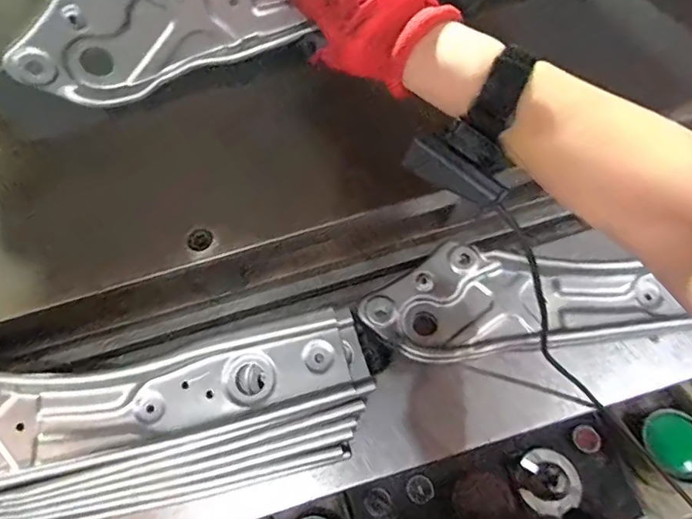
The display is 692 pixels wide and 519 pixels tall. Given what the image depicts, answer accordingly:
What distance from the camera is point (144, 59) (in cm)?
40.3

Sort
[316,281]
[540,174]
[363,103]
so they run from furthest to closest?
[316,281] → [363,103] → [540,174]

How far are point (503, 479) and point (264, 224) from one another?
0.398 metres

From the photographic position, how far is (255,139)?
506 mm

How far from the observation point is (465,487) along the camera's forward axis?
2.002 ft

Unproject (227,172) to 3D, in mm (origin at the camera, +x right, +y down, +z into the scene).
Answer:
(-120, -88, 513)

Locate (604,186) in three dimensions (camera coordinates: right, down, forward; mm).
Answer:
(147, -42, 309)

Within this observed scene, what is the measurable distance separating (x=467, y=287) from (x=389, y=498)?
0.265 metres

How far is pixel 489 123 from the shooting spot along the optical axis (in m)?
0.334

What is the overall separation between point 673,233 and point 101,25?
0.399 metres

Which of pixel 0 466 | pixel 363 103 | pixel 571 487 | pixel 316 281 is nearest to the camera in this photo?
pixel 0 466

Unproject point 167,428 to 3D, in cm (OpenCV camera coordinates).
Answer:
(-14.4, 13.6, 40.8)

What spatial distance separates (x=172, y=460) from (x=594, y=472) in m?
0.470

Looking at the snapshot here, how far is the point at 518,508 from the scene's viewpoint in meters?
0.599

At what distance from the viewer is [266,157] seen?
1.683 ft

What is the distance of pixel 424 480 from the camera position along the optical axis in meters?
0.611

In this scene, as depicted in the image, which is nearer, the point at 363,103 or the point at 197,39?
the point at 197,39

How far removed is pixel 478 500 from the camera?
605 millimetres

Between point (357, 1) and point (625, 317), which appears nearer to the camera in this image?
point (357, 1)

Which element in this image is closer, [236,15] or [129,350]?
[236,15]

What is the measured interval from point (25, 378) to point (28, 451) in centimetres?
5.7

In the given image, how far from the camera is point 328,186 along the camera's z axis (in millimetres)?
528
